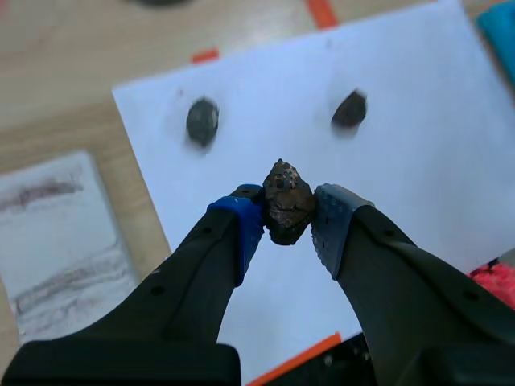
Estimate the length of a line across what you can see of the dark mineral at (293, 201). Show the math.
Real span ≈ 2.3 cm
Edge pixels: (264, 202), (316, 201)
Span in pixels = √((316 - 264)² + (202 - 201)²) = 52 px
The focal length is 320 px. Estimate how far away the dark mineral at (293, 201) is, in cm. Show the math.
Distance from the camera = focal length × real span / span in pixels = 320 × 2.3 / 52 = 14.2 cm
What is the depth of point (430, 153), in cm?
23.6
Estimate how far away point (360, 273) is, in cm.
11.1
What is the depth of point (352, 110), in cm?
21.0
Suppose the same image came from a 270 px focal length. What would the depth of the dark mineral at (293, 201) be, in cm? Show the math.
Distance from the camera = focal length × real span / span in pixels = 270 × 2.3 / 52 = 11.9 cm
